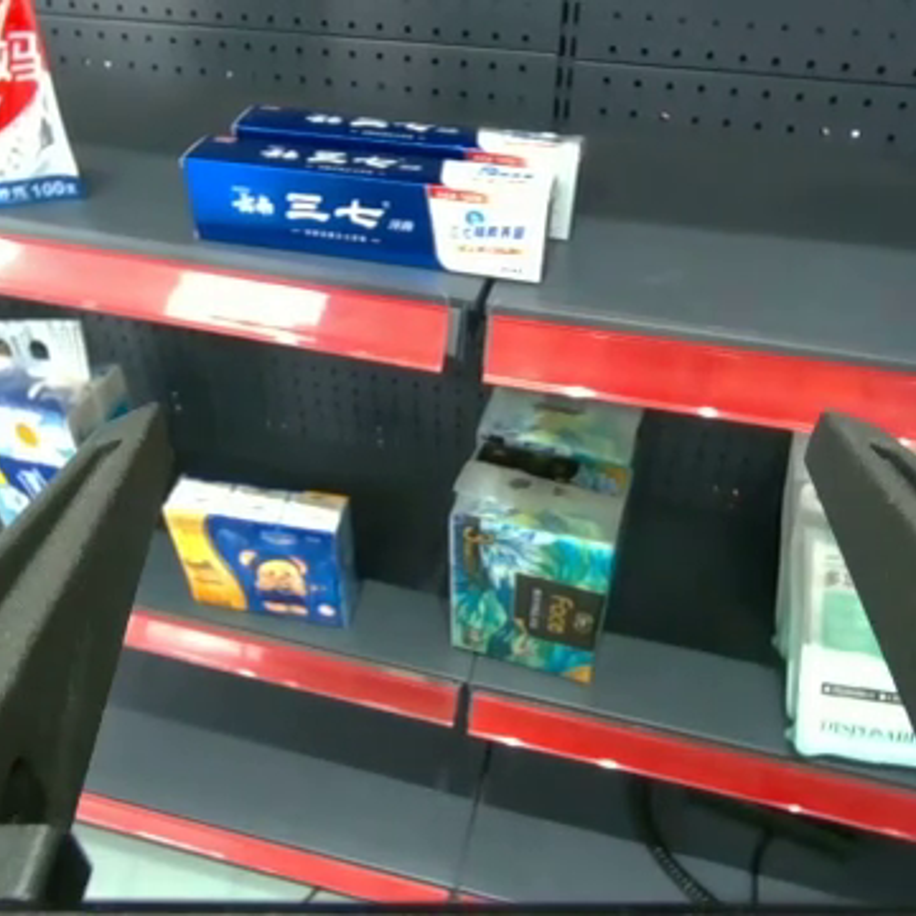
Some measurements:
<question>how wide would u say the teal box at (530, 525) is
Give it in cm.</question>
<answer>Just about 13.1 centimeters.</answer>
<question>What's the depth of the teal box at (530, 525) in this frame (cm)?</question>
<answer>Looks like 64.9 centimeters.</answer>
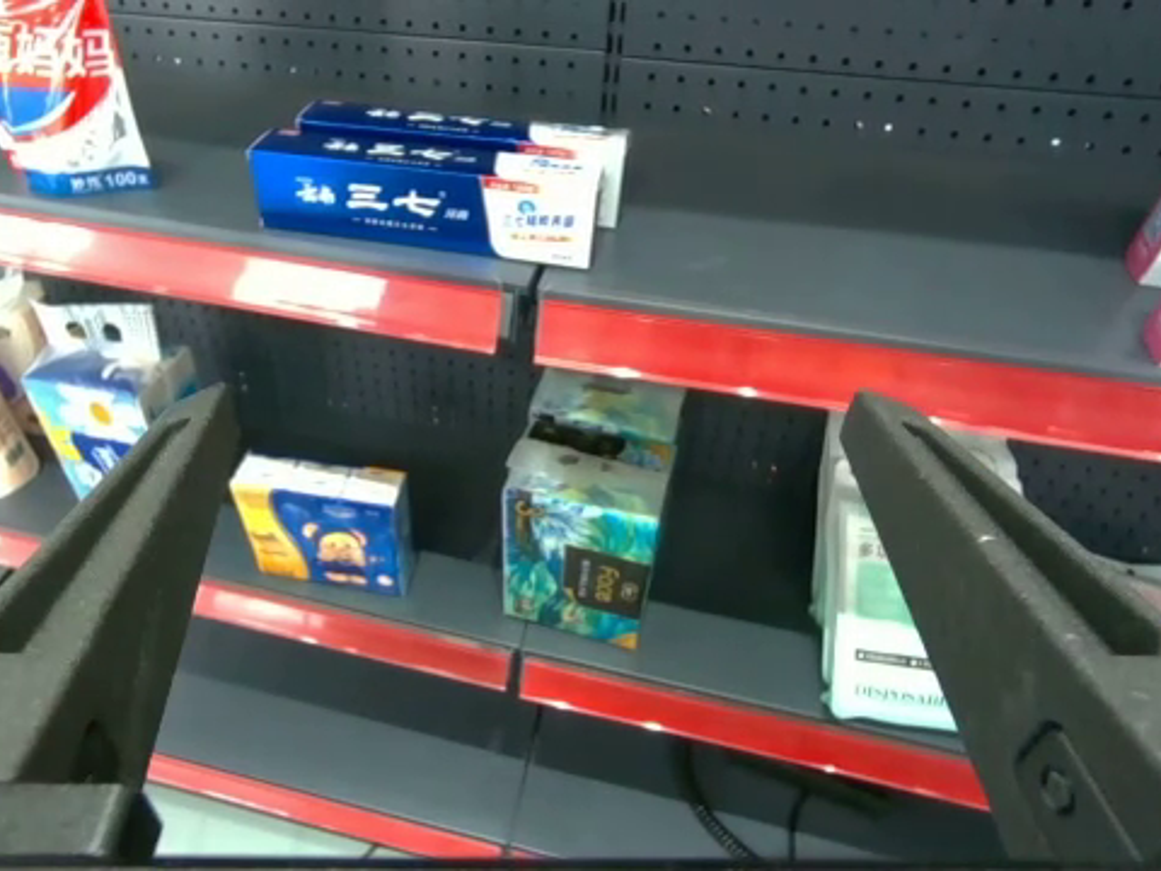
<question>What's the depth of the teal box at (579, 499) in this frame (cm)?</question>
<answer>Looks like 64.9 centimeters.</answer>
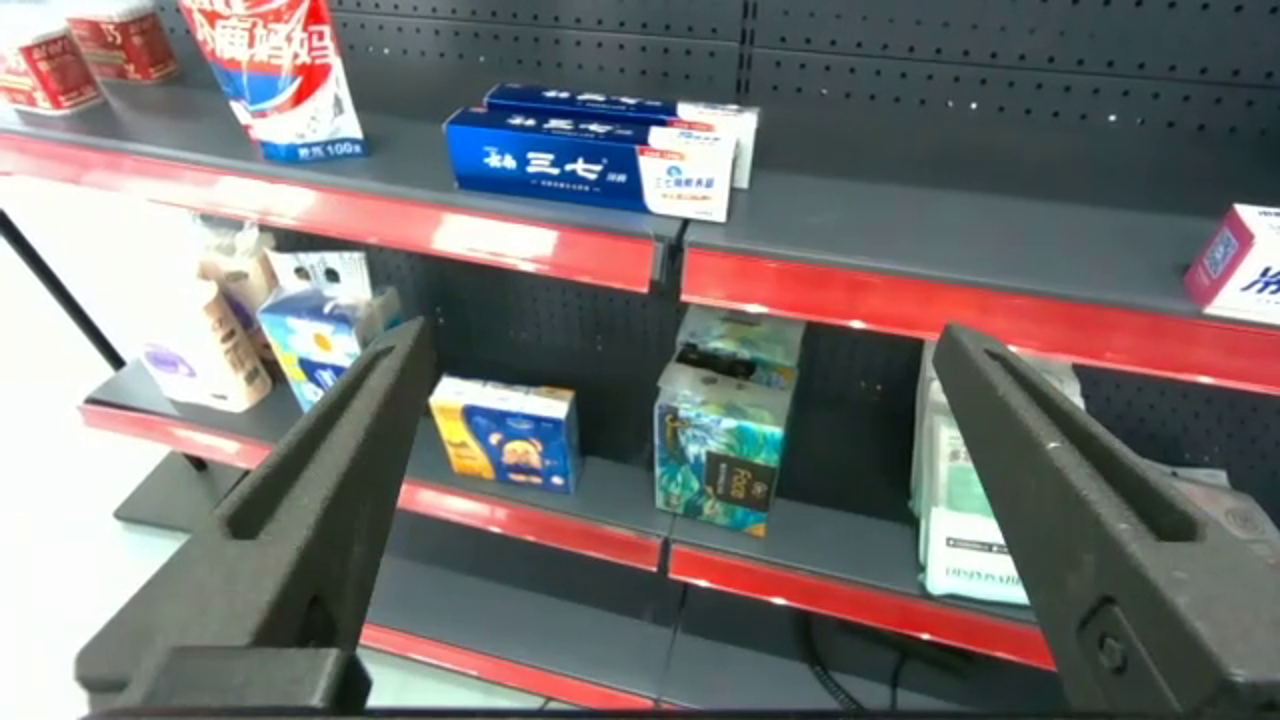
<question>What's the depth of the teal box at (717, 413) in this frame (cm)?</question>
<answer>Looks like 64.9 centimeters.</answer>
